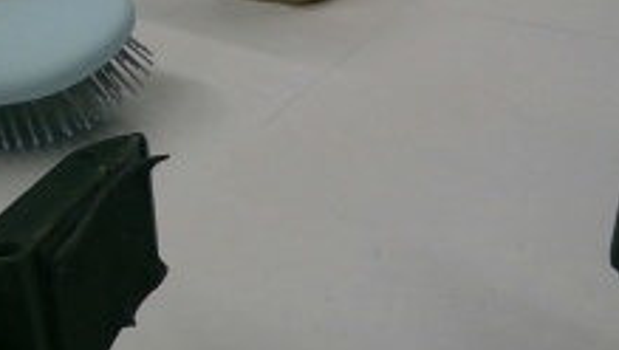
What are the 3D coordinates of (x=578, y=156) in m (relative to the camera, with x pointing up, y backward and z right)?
(0.007, -0.221, 0.098)

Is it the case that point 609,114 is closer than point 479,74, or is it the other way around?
point 609,114

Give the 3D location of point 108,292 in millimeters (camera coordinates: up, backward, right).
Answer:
(-15, -82, -26)

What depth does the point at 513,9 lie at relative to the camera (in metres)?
0.320

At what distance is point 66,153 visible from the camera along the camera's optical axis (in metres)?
0.255

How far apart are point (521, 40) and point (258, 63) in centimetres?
12.8

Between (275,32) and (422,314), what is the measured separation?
19.4 cm

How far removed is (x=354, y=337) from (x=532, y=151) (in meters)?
0.105

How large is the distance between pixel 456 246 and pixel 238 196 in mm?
79

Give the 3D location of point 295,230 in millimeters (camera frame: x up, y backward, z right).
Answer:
(-18, -206, -4)

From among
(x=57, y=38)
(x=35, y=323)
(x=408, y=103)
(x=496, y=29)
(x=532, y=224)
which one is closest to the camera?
(x=35, y=323)

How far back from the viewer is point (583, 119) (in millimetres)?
237

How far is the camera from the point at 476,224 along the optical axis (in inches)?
7.88

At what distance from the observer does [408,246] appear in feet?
0.640

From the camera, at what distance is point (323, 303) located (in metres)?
0.181

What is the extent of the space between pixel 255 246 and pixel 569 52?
0.584 ft

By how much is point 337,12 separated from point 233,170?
0.140 m

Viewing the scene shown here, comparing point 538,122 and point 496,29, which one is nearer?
point 538,122

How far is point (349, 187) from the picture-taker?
0.221 meters

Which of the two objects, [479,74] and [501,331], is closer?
[501,331]

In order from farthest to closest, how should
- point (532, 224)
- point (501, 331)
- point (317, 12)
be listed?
point (317, 12)
point (532, 224)
point (501, 331)

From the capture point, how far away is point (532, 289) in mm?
177

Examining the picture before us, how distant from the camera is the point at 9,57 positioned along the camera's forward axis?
0.753 feet
